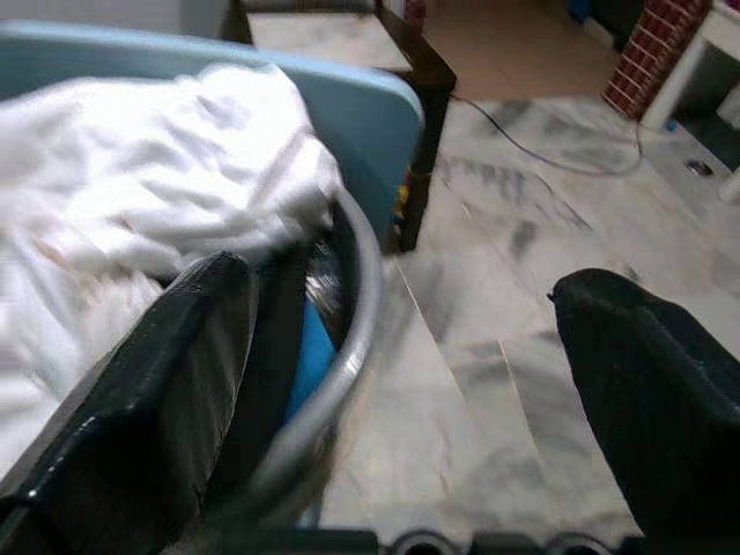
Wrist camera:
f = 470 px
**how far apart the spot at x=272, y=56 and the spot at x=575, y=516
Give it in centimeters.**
roughly 85 cm

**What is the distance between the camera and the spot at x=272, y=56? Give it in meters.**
roughly 0.38 m

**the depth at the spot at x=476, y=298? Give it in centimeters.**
roughly 106 cm

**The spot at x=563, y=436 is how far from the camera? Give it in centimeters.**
roughly 88 cm

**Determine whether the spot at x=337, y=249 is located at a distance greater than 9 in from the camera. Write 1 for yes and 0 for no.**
1

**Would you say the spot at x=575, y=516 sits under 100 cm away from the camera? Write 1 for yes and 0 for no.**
1

